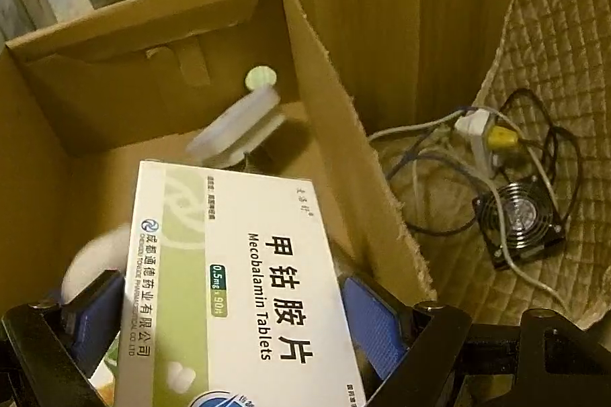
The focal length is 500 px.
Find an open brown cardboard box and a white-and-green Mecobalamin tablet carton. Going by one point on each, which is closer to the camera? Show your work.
Open brown cardboard box: at (0, 181), depth ≈ 29.8 cm
White-and-green Mecobalamin tablet carton: at (236, 288), depth ≈ 12.7 cm
Depths: 12.7 < 29.8
Answer: white-and-green Mecobalamin tablet carton
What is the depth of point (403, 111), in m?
0.80
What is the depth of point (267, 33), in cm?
36.3
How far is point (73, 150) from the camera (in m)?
0.41
